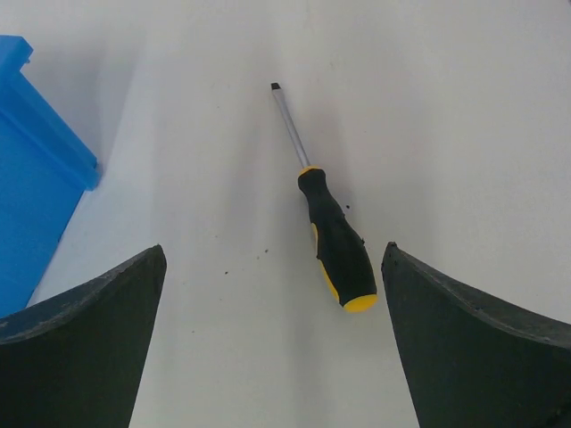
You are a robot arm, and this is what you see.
Point to the desk.
[475, 134]
From this vantage point, how far off is the spot at [45, 385]? Tell me briefly.
0.072 metres, roughly.
Report the point-to-point distance between the screwdriver at pixel [324, 214] and the spot at [51, 58]. Tell me briefly.
roughly 0.343 metres
From this vantage point, how far off is the spot at [144, 411]? Tell me briefly.
The spot at [144, 411] sits about 0.221 metres away.
